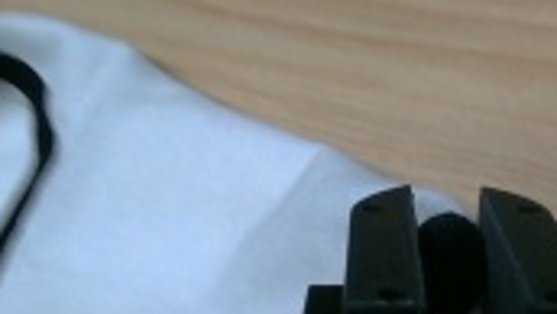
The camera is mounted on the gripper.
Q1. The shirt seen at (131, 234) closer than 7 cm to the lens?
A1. No

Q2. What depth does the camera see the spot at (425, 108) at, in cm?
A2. 16.7 cm

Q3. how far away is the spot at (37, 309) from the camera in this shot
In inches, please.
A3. 6.6 in

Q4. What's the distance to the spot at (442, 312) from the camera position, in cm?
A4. 9.1 cm

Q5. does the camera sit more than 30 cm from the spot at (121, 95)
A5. No

